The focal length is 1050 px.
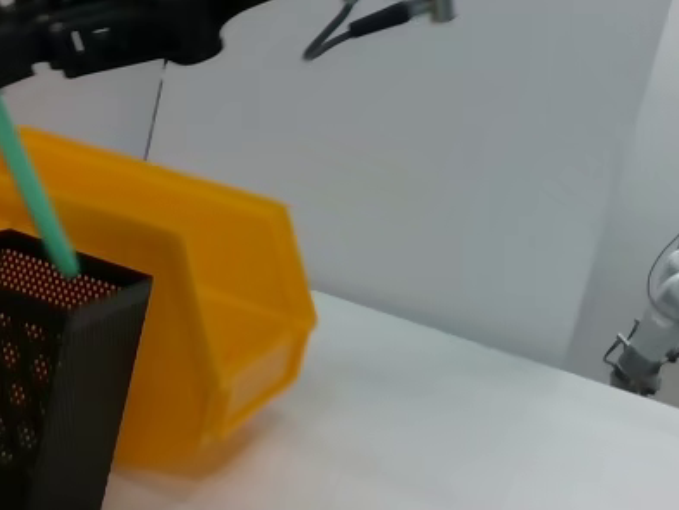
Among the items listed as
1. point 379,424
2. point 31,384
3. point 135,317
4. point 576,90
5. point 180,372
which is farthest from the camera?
point 576,90

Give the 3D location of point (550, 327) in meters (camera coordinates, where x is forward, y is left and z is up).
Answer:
(0.882, -0.173, -0.059)

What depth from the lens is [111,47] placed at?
14.42 inches

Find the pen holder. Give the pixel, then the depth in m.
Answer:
(6, 398), 0.375 m

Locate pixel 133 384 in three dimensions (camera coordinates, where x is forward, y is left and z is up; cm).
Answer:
(49.3, 9.6, -6.1)

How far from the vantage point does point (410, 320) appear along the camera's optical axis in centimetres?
90.6

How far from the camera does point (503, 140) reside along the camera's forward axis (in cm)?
86.4

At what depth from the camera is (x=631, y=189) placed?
97.85 inches

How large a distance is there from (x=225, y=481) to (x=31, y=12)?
25.3 cm

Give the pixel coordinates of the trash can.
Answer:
(213, 294)

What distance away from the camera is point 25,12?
0.363 metres

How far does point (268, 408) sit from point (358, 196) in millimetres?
318

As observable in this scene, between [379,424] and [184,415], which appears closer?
[184,415]

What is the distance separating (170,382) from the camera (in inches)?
19.05

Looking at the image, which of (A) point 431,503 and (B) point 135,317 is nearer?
(B) point 135,317

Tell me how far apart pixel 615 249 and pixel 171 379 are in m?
2.165

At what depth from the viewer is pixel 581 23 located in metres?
0.835

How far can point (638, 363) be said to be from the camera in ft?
6.694

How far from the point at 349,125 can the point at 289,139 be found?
5.5cm
